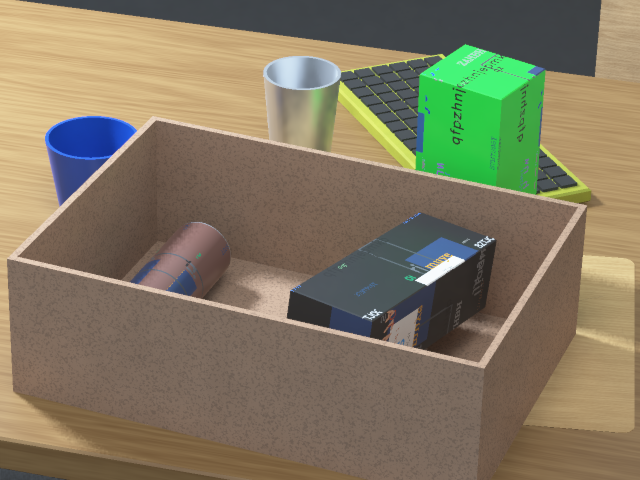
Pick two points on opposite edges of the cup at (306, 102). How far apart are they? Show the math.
Actual size ≈ 6.3 cm
Endpoints: (266, 97), (336, 106)
Size in pixels = √((336 - 266)² + (106 - 97)²) = 71 px
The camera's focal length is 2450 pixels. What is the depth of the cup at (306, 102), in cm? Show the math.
Depth = focal length · actual size / size in pixels = 2450 · 6.3 / 71 = 217.4 cm
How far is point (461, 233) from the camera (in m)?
1.954
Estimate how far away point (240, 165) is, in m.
2.045
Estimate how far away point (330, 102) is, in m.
2.150
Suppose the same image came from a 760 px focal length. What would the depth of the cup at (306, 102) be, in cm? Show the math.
Depth = focal length · actual size / size in pixels = 760 · 6.3 / 71 = 67.4 cm
